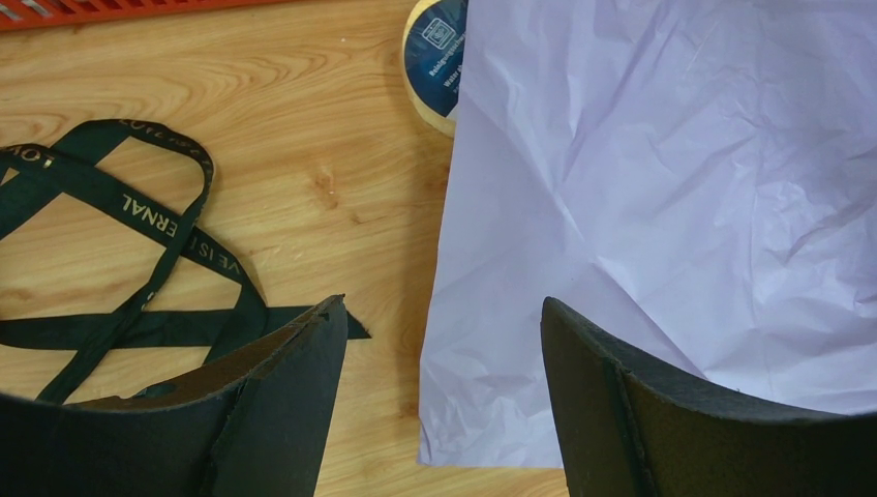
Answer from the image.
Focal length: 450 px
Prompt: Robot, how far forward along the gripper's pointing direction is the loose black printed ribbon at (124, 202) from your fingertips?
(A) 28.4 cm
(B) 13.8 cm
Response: (B) 13.8 cm

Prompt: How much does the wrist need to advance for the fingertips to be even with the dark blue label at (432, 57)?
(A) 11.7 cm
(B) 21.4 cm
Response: (B) 21.4 cm

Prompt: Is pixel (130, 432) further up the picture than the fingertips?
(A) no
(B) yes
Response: (A) no

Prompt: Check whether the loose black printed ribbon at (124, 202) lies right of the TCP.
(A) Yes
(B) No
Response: (B) No

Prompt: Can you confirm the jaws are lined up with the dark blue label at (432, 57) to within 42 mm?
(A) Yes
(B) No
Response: (A) Yes

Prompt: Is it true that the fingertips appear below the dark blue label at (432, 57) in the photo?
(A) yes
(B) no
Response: (A) yes

